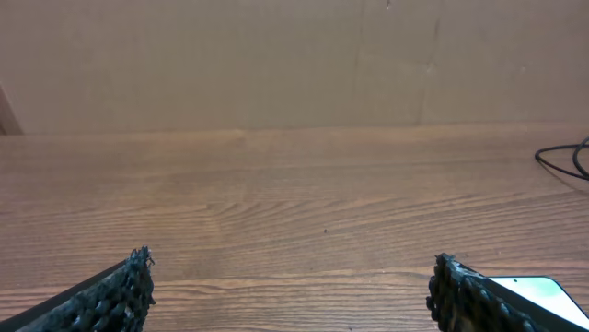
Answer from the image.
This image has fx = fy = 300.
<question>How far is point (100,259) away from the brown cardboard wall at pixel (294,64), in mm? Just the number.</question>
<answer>437</answer>
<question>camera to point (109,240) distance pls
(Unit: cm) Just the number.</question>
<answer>34</answer>
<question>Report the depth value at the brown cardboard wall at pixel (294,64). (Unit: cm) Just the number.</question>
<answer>57</answer>
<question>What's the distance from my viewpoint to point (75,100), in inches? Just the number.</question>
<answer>23</answer>
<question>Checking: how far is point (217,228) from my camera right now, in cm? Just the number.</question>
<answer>36</answer>
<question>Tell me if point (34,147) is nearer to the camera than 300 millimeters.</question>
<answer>Nope</answer>
